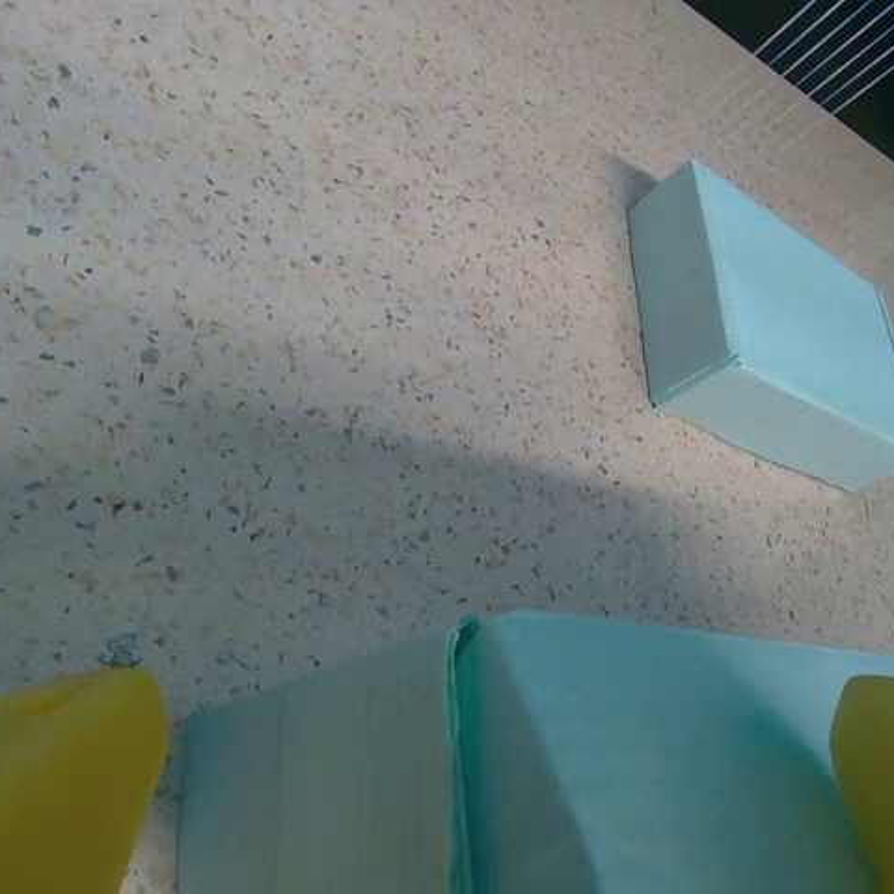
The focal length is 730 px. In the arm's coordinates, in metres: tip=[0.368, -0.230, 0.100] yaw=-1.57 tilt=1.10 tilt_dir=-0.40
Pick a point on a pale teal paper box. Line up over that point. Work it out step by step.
Pale teal paper box: at (770, 339)
Where the gripper would land: (495, 712)
Error right in the image ~ 0.169 m
Error up in the image ~ 0.162 m
Image right, in the arm's axes = (cos(yaw), sin(yaw)) = (cos(-1.57), sin(-1.57)) = (0.001, -1.000)
Image up, in the arm's axes = (-sin(yaw), cos(yaw)) = (1.000, 0.001)
Move = error right * image right + error up * image up = 0.169 * (0.001, -1.000) + 0.162 * (1.000, 0.001) = (0.162, -0.169) m
New position = tip + move = (0.368, -0.230) + (0.162, -0.169) = (0.530, -0.399) m
Length of the move = sqrt(0.162**2 + (-0.169)**2) = 0.234 m
Lined up to begin with (within 0.02 m)? 0.234 >= 0.02, so no
